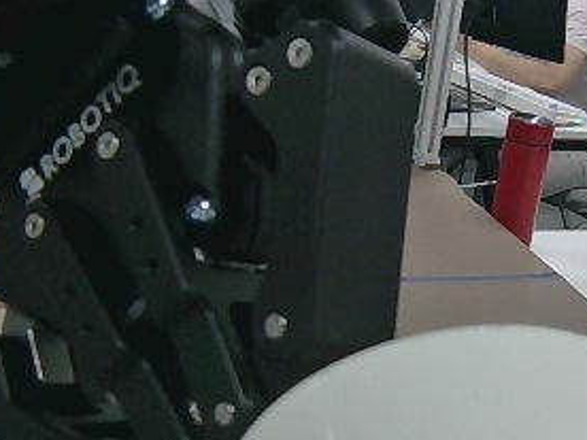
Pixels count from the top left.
Report the depth value at the point at (20, 315). Answer in millimetres.
=> About 234 millimetres.
From this vantage point, how far off is the point at (313, 166) (millimetres)?
=> About 184 millimetres.
If you stretched a string from the point at (513, 209) straight to the point at (313, 166), how long would it be (millimetres)?
=> About 1175 millimetres.
Need the farther of the point at (513, 209) and the point at (222, 390) from the camera.
=> The point at (513, 209).
In this picture, how far from the camera is the point at (326, 94) (millimetres)?
=> About 184 millimetres.
Estimate depth: the point at (498, 192). Answer in millimetres.
=> About 1333 millimetres.
